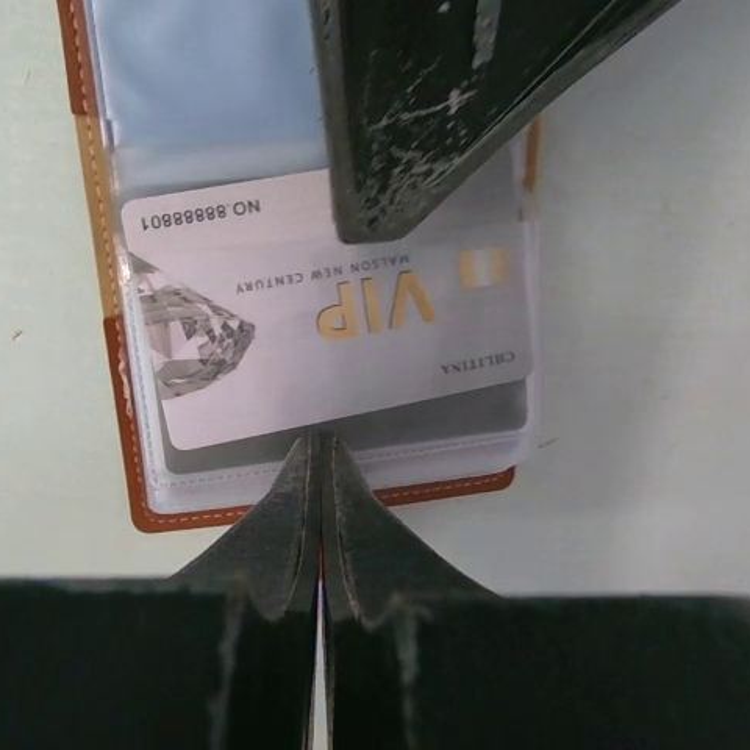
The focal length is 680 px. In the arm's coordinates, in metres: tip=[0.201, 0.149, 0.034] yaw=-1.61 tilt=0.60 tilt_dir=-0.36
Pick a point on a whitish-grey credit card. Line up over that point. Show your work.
Whitish-grey credit card: pixel (332, 321)
Spot straight below the gripper: (300, 409)
Gap right in the picture ≈ 0.004 m
Gap up in the picture ≈ 0.028 m
Picture right, in the arm's axes = (cos(yaw), sin(yaw)) = (cos(-1.61), sin(-1.61)) = (-0.039, -0.999)
Picture up, in the arm's axes = (-sin(yaw), cos(yaw)) = (0.999, -0.039)
Move = gap right × picture right + gap up × picture up = 0.004 × (-0.039, -0.999) + 0.028 × (0.999, -0.039) = (0.028, -0.005) m
New position = tip + move = (0.201, 0.149) + (0.028, -0.005) = (0.229, 0.144) m
Distance to move = √(0.028² + (-0.005)²) = 0.028 m
Lined up before moving (within 0.02 m)? 0.028 ≥ 0.02, so no
